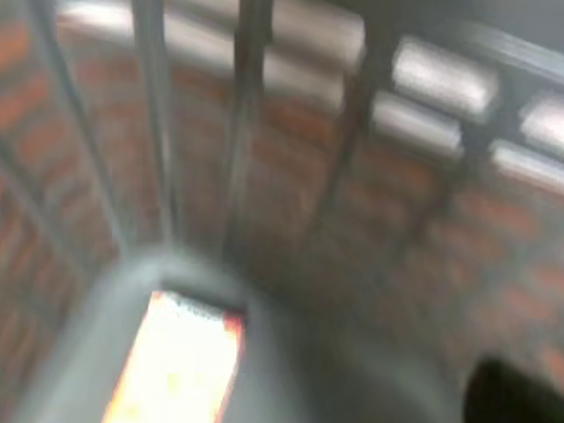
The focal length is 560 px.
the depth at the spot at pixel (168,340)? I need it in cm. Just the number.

30.5

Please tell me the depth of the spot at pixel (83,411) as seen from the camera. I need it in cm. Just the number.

29.1

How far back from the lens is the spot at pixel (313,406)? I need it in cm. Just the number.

30.6

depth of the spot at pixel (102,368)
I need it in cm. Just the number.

30.0

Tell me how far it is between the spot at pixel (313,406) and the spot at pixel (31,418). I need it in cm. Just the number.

14.7

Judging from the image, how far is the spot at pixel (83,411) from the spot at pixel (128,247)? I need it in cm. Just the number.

8.9

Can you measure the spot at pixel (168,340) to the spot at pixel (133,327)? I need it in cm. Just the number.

2.3

